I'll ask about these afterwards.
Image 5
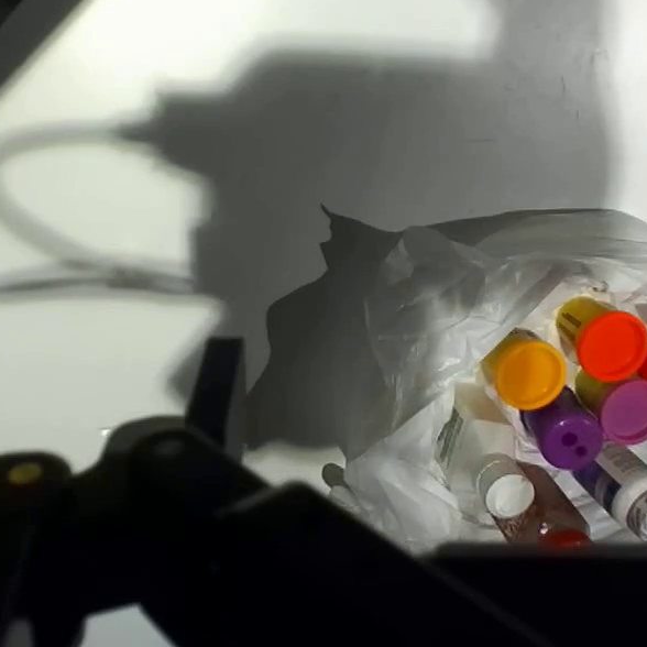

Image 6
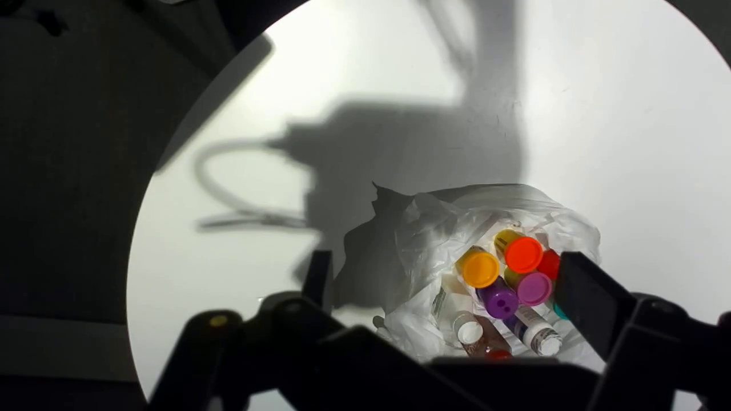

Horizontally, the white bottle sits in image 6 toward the right.
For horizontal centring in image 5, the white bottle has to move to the left.
